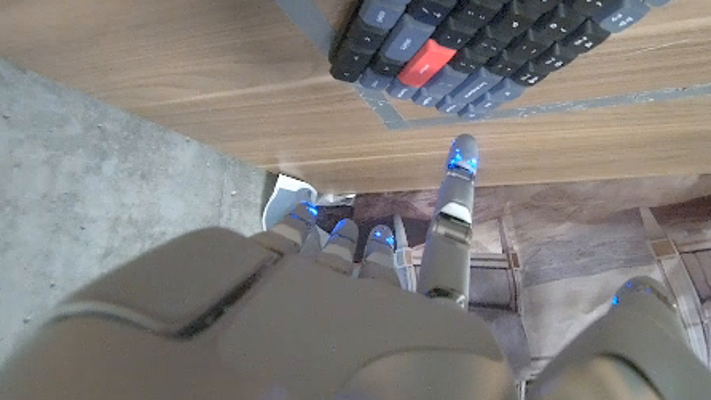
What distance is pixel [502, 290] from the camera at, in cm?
47.0

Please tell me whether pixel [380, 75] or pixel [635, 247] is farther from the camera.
pixel [635, 247]

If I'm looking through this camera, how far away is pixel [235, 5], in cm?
20.1

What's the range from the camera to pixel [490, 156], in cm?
39.6

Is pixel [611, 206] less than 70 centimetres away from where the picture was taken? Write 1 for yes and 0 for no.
1

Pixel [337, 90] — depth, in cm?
27.6

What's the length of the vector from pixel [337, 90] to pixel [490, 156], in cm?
21.1

